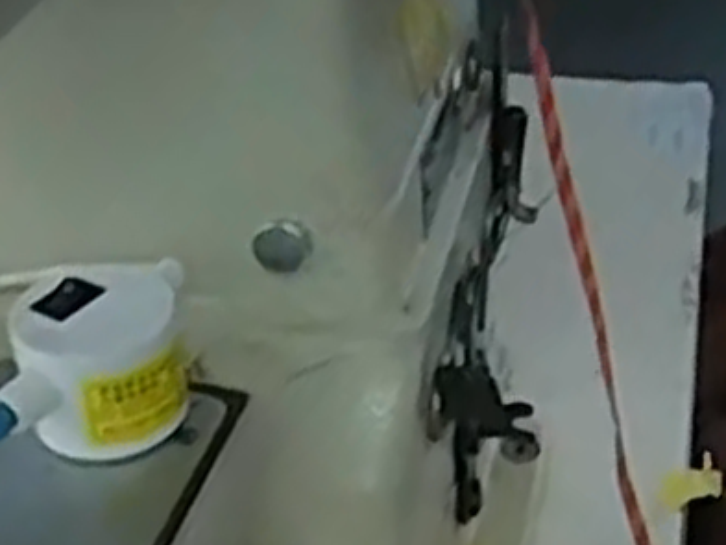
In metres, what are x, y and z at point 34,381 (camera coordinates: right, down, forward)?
(-0.071, 0.024, 0.311)

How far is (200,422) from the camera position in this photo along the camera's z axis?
13.02 inches

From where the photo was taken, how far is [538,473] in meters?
0.525

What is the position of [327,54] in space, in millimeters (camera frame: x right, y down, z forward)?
(-8, -49, 319)

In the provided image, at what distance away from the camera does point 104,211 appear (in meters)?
0.352

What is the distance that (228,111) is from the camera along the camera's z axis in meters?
0.331

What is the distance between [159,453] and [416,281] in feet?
0.275

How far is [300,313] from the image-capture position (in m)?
0.358

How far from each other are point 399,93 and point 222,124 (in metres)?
0.050

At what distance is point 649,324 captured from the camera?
61.4 centimetres

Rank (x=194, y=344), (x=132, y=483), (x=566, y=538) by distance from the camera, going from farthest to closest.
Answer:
1. (x=566, y=538)
2. (x=194, y=344)
3. (x=132, y=483)

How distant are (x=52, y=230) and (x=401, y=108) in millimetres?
93

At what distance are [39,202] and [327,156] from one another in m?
0.075

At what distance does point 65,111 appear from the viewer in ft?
1.105

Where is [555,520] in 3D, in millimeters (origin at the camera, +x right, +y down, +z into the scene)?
(71, 92, 512)

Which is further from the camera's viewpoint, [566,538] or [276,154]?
[566,538]

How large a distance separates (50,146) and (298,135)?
0.060m

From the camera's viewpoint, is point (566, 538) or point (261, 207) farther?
point (566, 538)

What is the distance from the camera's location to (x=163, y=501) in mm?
312

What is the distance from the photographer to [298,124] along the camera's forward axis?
33.1 cm

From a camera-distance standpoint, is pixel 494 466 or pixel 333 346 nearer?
pixel 333 346

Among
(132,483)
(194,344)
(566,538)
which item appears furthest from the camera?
(566,538)

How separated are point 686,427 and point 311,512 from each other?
9.57 inches
